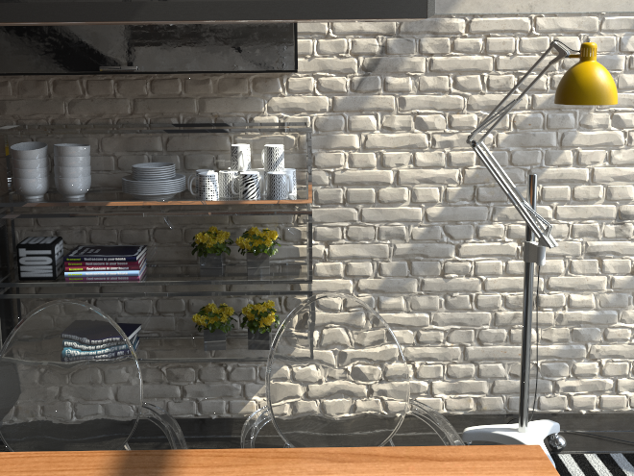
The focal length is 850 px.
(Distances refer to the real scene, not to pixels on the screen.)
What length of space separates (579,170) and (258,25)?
1.50 meters

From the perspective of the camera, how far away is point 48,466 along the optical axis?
5.83ft

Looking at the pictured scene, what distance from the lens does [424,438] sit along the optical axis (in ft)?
11.7

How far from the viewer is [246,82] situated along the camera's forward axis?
11.3 feet

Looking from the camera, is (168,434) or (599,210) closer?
(168,434)

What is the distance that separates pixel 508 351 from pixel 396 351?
1639mm

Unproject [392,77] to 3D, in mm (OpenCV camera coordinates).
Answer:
(308, -657, 3480)

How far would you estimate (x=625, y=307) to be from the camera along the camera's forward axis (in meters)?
3.73

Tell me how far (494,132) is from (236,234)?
3.78 feet

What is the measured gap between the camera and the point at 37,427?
2145 mm

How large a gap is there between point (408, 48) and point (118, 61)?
117 centimetres

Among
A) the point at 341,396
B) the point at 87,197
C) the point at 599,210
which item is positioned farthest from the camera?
the point at 599,210

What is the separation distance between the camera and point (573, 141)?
3557mm

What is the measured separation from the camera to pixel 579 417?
3.78 meters

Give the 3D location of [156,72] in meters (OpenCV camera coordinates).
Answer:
(-0.59, -0.60, 3.07)

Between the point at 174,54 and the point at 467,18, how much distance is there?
3.97ft

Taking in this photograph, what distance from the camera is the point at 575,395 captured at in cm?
381

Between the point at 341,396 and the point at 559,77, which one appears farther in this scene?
the point at 559,77

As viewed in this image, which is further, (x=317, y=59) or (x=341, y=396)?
(x=317, y=59)

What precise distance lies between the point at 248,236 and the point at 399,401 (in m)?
1.35

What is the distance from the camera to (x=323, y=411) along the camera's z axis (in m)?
2.22

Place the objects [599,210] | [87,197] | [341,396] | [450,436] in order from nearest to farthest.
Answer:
[450,436]
[341,396]
[87,197]
[599,210]

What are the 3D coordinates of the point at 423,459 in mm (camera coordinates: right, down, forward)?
(224, 468, 1818)
